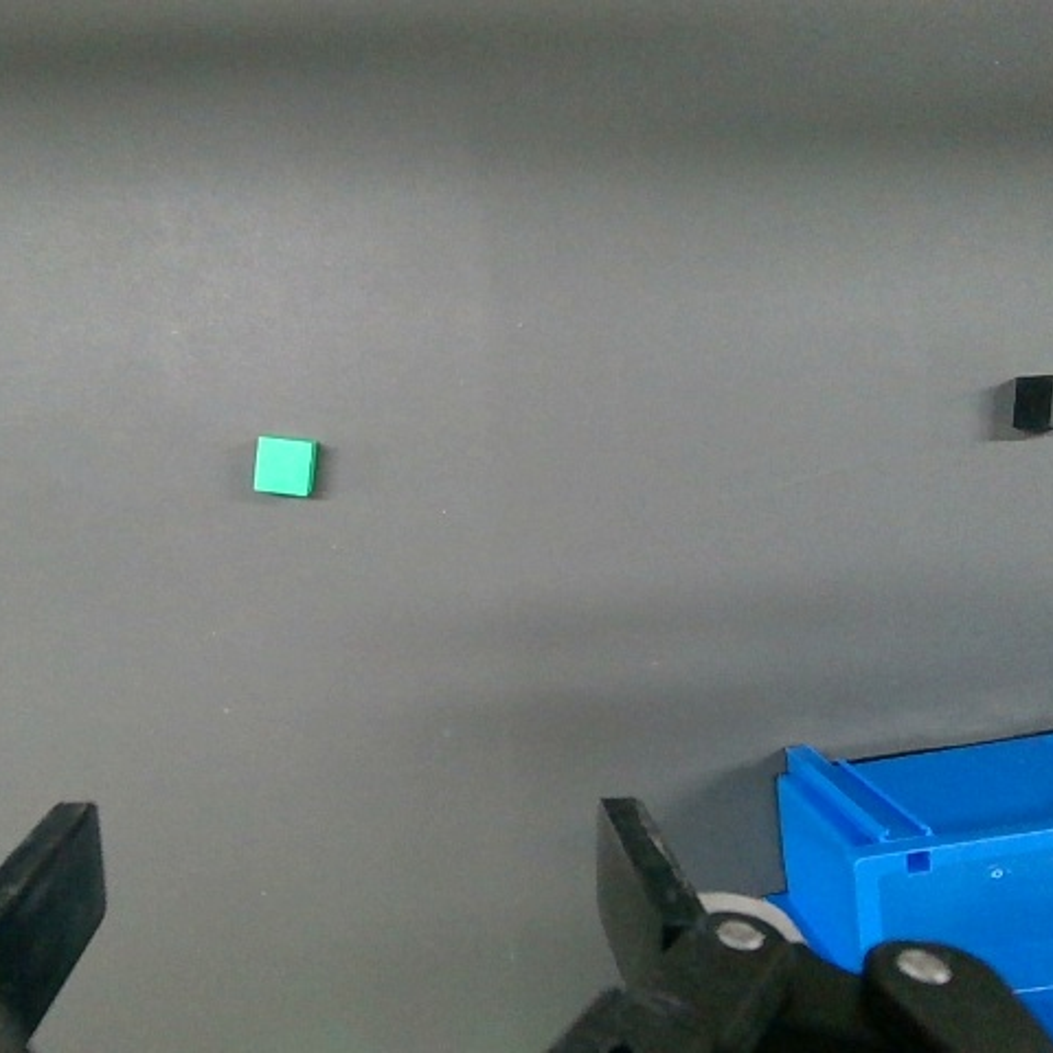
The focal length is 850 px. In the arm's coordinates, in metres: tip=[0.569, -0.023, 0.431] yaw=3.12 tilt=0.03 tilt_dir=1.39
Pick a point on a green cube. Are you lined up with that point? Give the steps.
Green cube: pixel (284, 470)
Going straight down, the gripper lands at: (394, 554)
Offset right in the picture: about -0.071 m
Offset up in the picture: about 0.060 m
Picture right, in the arm's axes = (cos(yaw), sin(yaw)) = (cos(3.12), sin(3.12)) = (-1.000, 0.022)
Picture up, in the arm's axes = (-sin(yaw), cos(yaw)) = (-0.022, -1.000)
Move = offset right * picture right + offset up * picture up = -0.071 * (-1.000, 0.022) + 0.060 * (-0.022, -1.000) = (0.070, -0.062) m
Target = tip + move = (0.569, -0.023) + (0.070, -0.062) = (0.639, -0.085) m
Distance to move = sqrt(0.070^2 + (-0.062)^2) = 0.094 m
Lined up (within 0.02 m)? 0.094 >= 0.02, so no
